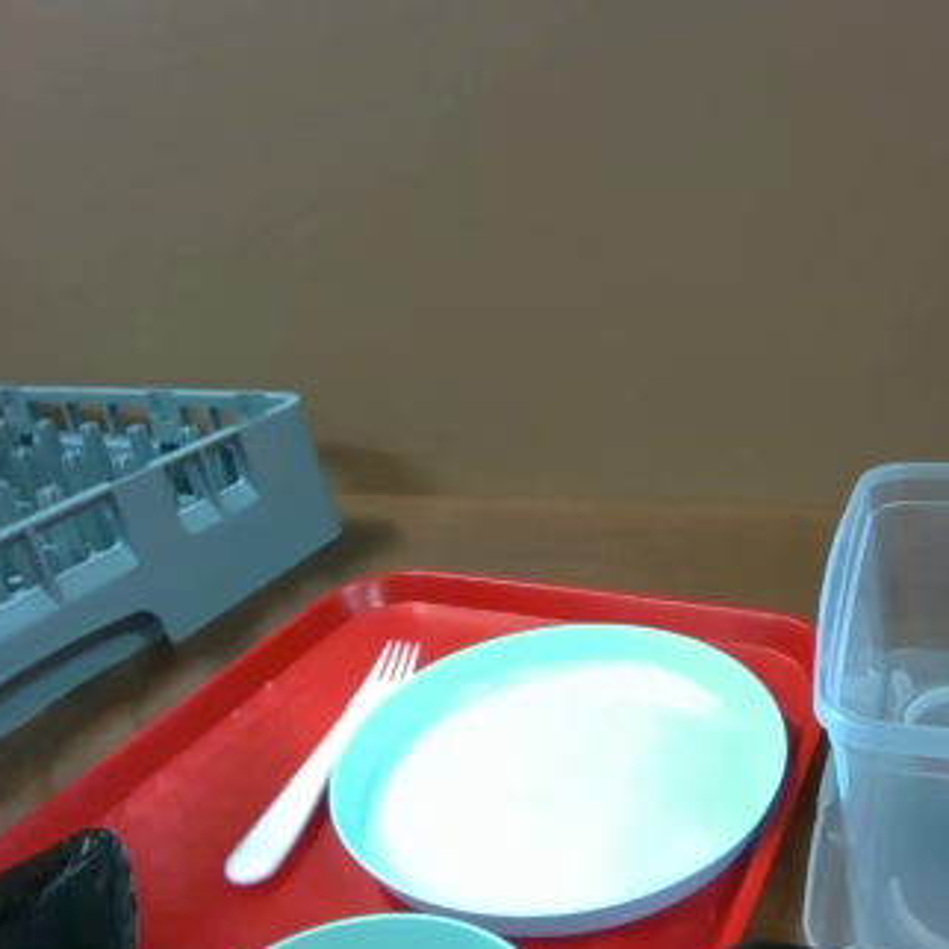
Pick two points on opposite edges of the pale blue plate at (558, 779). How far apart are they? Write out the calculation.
Actual size ≈ 17.9 cm
Opposite edges: (334, 781), (779, 781)
Size in pixels = 779 − 334 = 445 px
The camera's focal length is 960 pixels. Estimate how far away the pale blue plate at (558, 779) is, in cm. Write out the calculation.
Depth = focal length × actual size / size in pixels = 960 × 17.9 / 445 = 38.6 cm
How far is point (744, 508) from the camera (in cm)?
62.6
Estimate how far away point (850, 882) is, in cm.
31.0
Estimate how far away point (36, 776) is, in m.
0.440
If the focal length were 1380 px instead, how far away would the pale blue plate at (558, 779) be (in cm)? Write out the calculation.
Depth = focal length × actual size / size in pixels = 1380 × 17.9 / 445 = 55.5 cm
